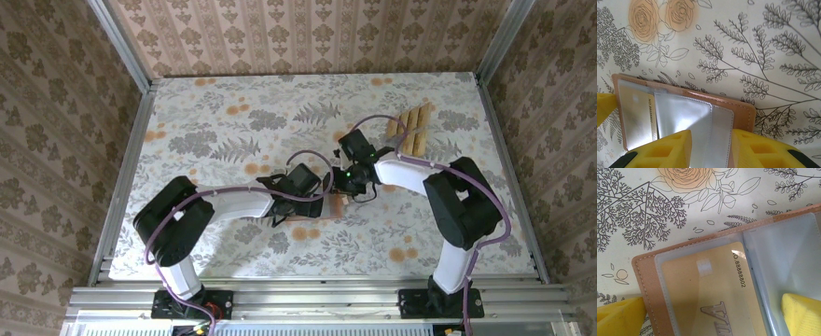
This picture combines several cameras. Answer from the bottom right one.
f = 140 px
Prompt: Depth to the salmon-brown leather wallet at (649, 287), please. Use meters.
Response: 0.089 m from the camera.

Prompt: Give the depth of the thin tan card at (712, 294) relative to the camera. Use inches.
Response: About 3.5 in.

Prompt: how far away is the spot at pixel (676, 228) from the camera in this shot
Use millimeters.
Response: The camera is 97 mm from the spot at pixel (676, 228).

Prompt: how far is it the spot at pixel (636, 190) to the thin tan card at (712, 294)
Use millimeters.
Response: Around 89 mm, point to point.

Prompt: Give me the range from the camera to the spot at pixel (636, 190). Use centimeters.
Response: The camera is 9.6 cm from the spot at pixel (636, 190).

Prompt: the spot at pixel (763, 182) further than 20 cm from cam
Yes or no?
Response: no

